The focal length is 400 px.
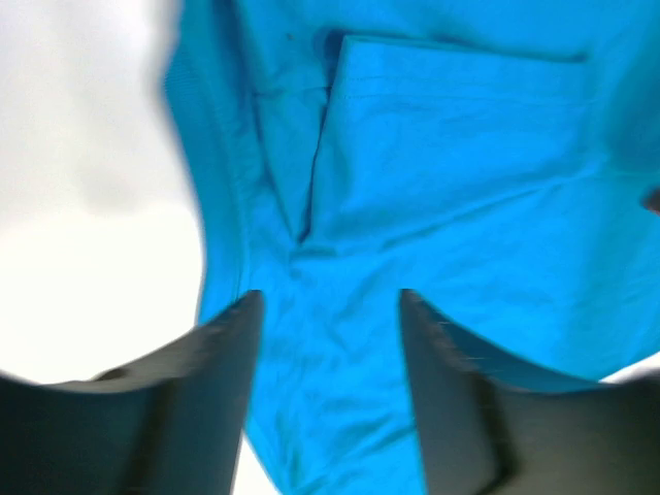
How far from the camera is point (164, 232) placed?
0.17 metres

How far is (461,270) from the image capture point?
25.2cm

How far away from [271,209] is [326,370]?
110mm

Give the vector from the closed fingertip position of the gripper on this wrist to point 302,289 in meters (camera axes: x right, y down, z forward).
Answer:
(-0.014, 0.002, 0.058)

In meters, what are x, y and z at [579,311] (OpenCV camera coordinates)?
(0.210, 0.052, 0.341)

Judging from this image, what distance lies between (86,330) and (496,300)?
0.25 m

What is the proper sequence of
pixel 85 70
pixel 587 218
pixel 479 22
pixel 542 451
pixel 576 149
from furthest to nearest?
pixel 587 218, pixel 576 149, pixel 479 22, pixel 85 70, pixel 542 451

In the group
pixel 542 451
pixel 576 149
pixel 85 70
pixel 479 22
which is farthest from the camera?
pixel 576 149

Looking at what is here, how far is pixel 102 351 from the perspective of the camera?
6.98 inches

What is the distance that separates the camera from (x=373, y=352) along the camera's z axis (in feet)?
0.82

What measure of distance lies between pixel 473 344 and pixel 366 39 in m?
0.12

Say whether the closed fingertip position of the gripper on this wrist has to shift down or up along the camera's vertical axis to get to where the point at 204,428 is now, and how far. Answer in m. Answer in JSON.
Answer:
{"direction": "down", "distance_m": 0.019}

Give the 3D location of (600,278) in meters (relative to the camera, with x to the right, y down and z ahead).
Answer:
(0.222, 0.023, 0.332)

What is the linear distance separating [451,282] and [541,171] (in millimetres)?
86

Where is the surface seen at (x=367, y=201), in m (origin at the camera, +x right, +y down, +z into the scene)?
(0.017, -0.024, 0.199)

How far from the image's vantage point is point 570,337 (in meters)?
0.35

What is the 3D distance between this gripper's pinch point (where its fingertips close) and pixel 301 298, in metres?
0.06

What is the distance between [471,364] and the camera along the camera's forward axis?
8.0 centimetres

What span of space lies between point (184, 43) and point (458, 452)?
147 millimetres

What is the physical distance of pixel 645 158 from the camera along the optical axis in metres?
0.28

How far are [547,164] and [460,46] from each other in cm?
10.0

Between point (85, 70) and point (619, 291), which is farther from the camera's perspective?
point (619, 291)

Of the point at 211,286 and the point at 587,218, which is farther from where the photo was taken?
the point at 587,218

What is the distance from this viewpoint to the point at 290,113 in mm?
158

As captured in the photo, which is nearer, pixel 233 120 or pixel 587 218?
pixel 233 120

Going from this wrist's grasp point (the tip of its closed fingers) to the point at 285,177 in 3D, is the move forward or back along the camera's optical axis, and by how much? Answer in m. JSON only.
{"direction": "forward", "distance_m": 0.025}

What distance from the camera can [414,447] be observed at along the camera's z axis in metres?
0.32
